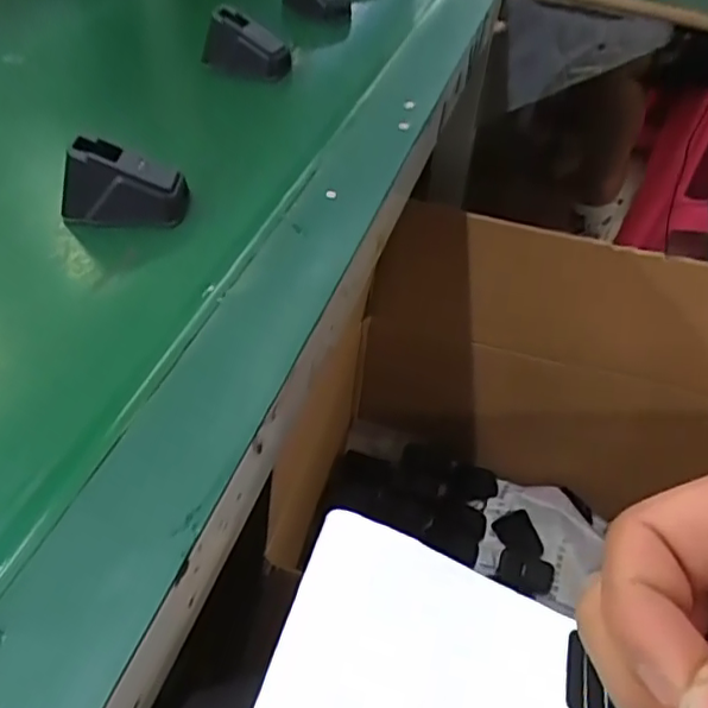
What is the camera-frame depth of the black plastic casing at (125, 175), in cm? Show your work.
Edges: (63, 185), (188, 185)
Physical size across the line of sight ≈ 7.5 cm
Size in the image = 188 - 63 = 125 px
Focal length ≈ 670 px
Depth = focal length · physical size / size in the image = 670 · 7.5 / 125 = 40.2 cm
